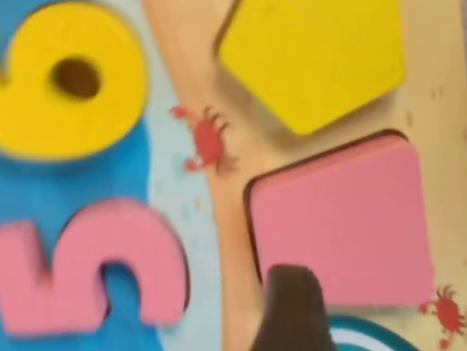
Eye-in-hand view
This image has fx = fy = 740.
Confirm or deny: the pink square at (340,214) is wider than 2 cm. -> yes
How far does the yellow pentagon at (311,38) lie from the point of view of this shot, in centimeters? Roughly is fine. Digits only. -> 14
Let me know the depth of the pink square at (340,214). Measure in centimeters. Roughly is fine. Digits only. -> 14
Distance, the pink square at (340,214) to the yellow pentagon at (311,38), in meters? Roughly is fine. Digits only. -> 0.03
